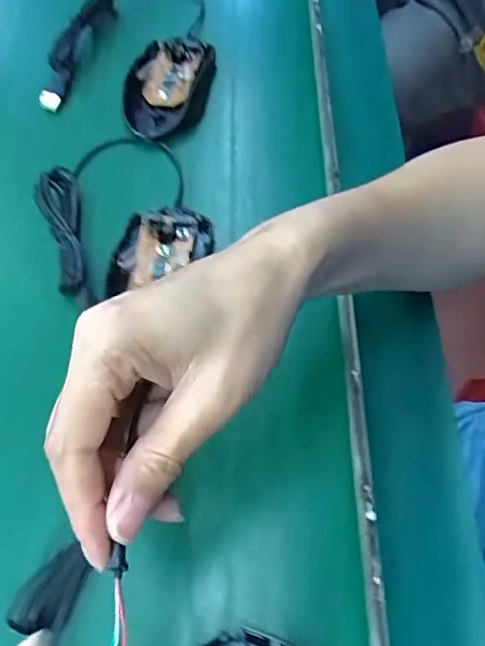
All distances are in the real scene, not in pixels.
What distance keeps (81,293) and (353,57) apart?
0.293 meters

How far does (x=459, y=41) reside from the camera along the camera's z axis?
2.541ft

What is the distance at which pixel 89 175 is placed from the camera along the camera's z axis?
1.393 feet

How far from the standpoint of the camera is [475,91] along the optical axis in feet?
2.702

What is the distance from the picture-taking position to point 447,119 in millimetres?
829

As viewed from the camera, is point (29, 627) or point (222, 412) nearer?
point (222, 412)

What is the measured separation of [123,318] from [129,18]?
0.451m

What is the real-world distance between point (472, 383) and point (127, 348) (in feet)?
3.096

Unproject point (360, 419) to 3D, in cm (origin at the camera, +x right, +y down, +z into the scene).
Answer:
(6.8, 5.6, 31.1)

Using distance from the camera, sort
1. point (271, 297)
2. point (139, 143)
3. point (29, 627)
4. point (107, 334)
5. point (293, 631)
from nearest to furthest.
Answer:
point (107, 334) < point (271, 297) < point (29, 627) < point (293, 631) < point (139, 143)

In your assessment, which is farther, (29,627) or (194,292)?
(29,627)

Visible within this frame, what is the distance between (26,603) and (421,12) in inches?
34.33

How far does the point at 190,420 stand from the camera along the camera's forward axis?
0.193m

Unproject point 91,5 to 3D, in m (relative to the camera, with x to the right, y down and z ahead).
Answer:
(-0.136, -0.286, 0.500)

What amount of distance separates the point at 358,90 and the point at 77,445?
1.256 ft

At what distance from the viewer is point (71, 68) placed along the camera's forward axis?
47.7 cm

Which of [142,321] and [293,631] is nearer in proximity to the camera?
[142,321]

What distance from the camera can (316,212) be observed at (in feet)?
0.765

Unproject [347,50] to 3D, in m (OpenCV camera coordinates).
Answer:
(0.085, -0.221, 0.446)

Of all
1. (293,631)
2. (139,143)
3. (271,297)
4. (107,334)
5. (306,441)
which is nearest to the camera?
(107,334)

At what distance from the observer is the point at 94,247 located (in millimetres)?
398

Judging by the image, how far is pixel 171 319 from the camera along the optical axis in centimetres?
18.7

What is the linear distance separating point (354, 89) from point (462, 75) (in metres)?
0.466
